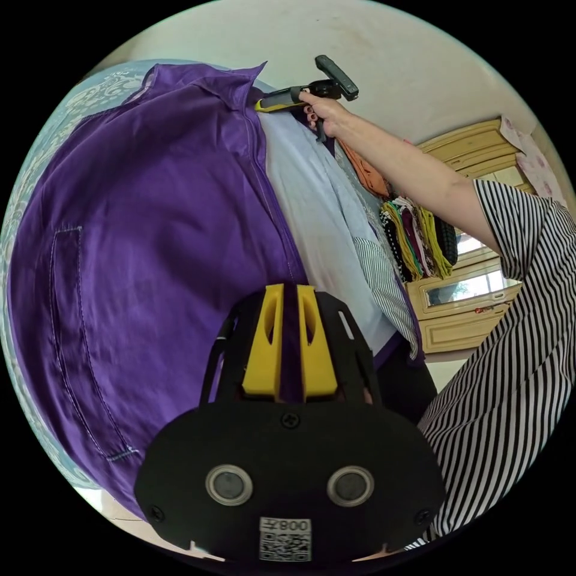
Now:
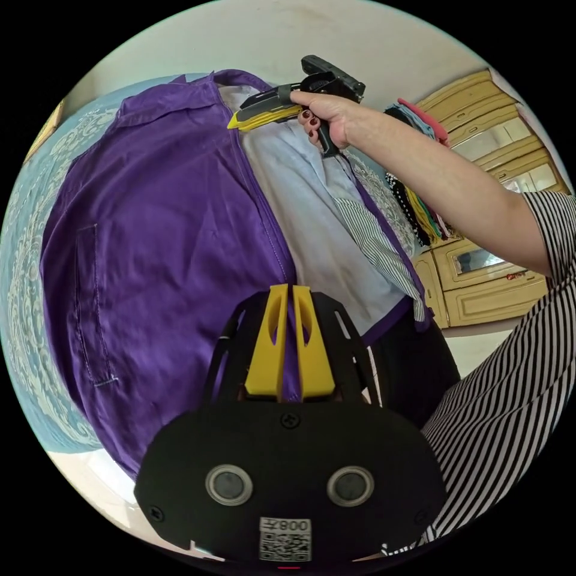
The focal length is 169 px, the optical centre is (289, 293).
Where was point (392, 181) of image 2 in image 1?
[384, 219]
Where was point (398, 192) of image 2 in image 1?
[389, 230]
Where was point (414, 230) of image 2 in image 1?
[398, 266]
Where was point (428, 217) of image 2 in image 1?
[413, 257]
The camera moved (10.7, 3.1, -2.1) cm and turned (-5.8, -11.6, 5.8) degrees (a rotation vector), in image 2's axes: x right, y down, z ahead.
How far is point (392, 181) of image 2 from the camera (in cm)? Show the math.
In image 1: (384, 219)
Lens distortion: too large to triangulate
Depth by eye ~ 64.4 cm
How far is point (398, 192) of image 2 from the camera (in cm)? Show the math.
In image 1: (389, 230)
Lens distortion: too large to triangulate
Depth by eye ~ 64.9 cm
